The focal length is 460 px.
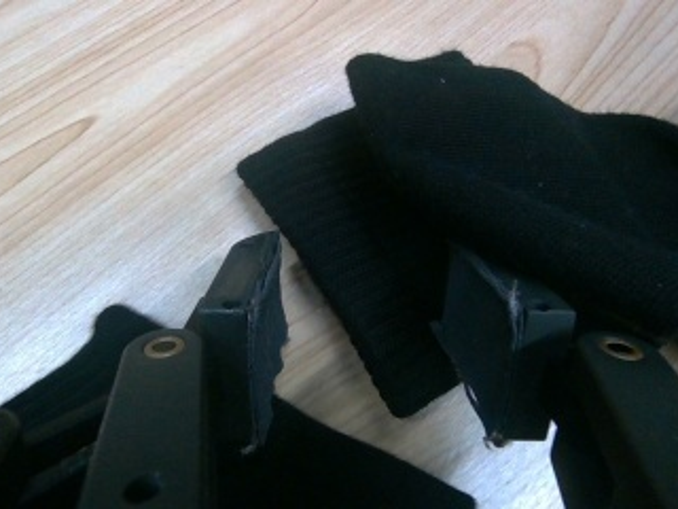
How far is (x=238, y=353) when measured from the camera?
0.071 meters

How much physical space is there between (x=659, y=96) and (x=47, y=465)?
170mm

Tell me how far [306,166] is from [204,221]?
31mm

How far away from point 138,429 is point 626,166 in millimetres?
110

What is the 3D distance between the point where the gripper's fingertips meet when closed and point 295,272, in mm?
22

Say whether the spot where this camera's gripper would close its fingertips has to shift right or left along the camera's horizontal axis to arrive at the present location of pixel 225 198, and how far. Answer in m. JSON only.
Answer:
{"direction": "left", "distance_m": 0.035}

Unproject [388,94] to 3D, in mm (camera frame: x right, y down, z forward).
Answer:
(10, -31, 90)

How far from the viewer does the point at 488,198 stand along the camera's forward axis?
0.081 m

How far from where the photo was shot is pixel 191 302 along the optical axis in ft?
0.349

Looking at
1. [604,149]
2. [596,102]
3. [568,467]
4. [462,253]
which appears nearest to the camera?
[568,467]

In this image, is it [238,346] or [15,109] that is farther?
[15,109]

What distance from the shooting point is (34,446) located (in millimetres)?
59

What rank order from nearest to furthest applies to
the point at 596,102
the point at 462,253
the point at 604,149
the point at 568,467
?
the point at 568,467
the point at 462,253
the point at 604,149
the point at 596,102

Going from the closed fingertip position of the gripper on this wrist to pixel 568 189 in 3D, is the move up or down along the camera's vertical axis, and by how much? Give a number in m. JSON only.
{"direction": "up", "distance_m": 0.018}

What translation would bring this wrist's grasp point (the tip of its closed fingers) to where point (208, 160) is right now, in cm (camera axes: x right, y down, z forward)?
(-4.0, -3.1, 0.6)

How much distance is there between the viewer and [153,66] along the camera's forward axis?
0.415 feet

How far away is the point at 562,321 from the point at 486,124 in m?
0.040

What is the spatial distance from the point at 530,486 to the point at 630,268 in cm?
5.4

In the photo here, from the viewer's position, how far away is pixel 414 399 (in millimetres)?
93

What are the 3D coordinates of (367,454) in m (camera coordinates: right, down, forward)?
(0.005, 0.037, 0.085)

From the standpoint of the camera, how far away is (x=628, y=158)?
0.350 feet

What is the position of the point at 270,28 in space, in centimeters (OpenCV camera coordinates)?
(-2.0, -6.6, 13.3)

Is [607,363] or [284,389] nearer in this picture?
[607,363]

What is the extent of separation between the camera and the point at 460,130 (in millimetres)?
87

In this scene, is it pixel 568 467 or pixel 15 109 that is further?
pixel 15 109

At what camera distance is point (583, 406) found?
0.062 meters

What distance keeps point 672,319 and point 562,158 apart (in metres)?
0.033
